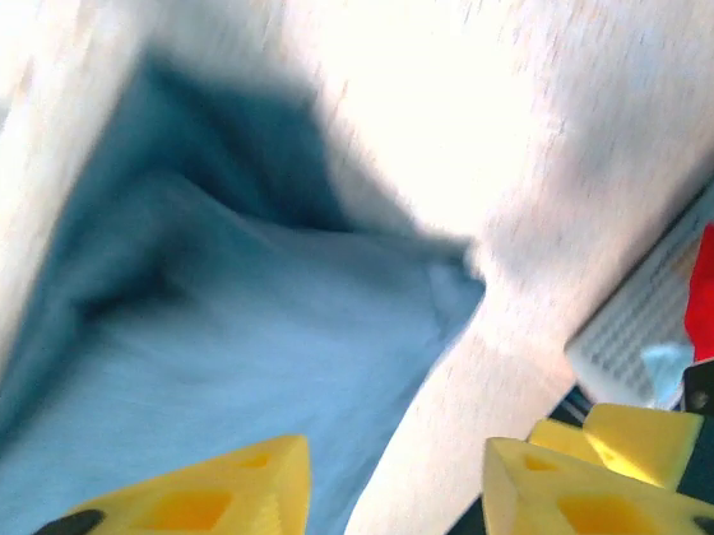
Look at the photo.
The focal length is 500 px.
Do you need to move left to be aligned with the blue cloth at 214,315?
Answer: Yes
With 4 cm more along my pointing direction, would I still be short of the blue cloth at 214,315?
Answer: Yes
